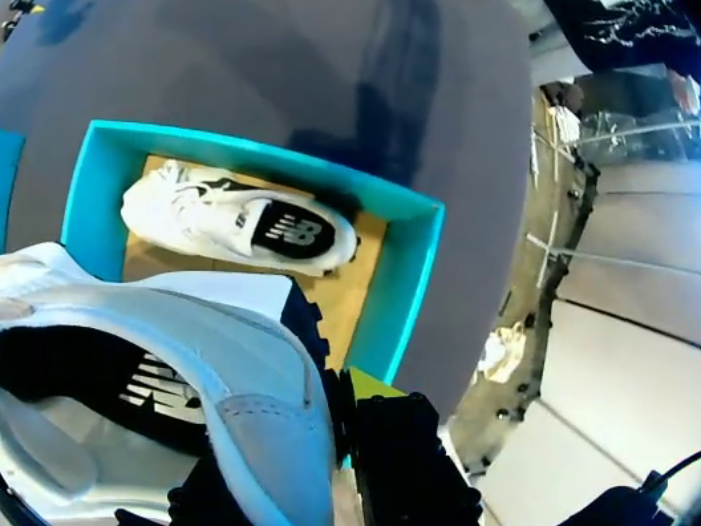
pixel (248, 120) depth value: 32.9 centimetres.
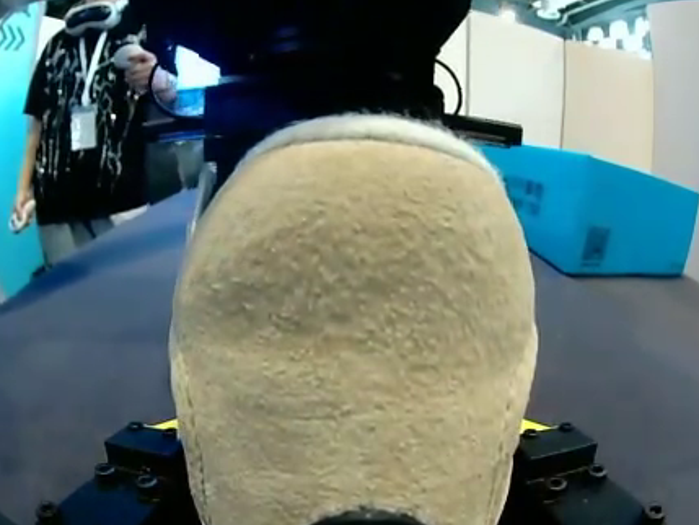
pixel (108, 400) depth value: 14.9 centimetres.
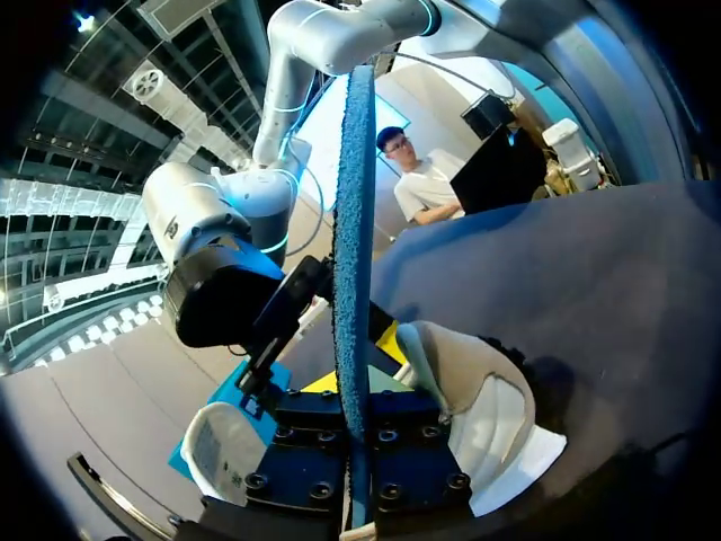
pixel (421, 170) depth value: 130.6 centimetres.
